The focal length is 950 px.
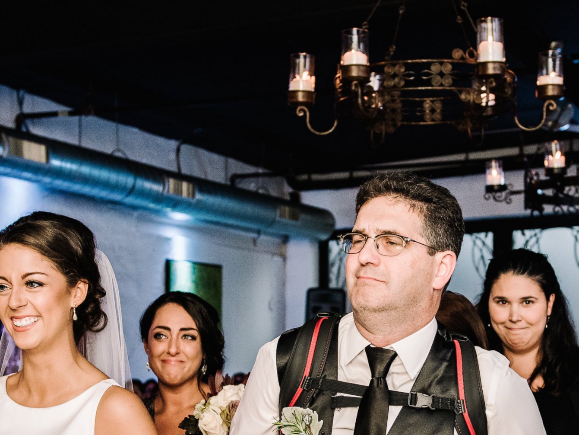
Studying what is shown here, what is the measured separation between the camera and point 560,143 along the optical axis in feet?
21.9

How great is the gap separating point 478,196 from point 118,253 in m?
4.56

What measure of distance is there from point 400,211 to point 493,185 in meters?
5.39

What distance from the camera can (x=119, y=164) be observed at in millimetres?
8989

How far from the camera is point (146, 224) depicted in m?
10.7

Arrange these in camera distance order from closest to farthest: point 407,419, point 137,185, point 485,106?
1. point 407,419
2. point 485,106
3. point 137,185

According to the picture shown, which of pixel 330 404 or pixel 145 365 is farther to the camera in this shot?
pixel 145 365

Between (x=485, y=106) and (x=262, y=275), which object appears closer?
(x=485, y=106)

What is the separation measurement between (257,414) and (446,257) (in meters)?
0.55

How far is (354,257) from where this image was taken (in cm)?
206

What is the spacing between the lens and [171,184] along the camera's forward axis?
9.67m

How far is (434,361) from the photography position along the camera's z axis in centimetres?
204

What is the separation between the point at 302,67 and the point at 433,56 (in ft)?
12.3

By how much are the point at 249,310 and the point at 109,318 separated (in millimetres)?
9968

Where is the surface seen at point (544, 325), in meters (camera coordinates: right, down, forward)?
(0.79, 0.33, 2.88)

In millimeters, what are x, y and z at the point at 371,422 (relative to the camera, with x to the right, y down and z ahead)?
(172, 427, 1954)

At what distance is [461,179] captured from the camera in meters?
12.0

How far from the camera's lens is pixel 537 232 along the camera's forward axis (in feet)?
37.9

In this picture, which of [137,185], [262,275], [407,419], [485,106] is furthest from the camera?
[262,275]

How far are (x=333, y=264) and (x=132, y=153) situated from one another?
3813 millimetres

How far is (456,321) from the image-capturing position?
2.97 m

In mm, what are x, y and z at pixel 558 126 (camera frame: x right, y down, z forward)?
(1766, -598, 6200)
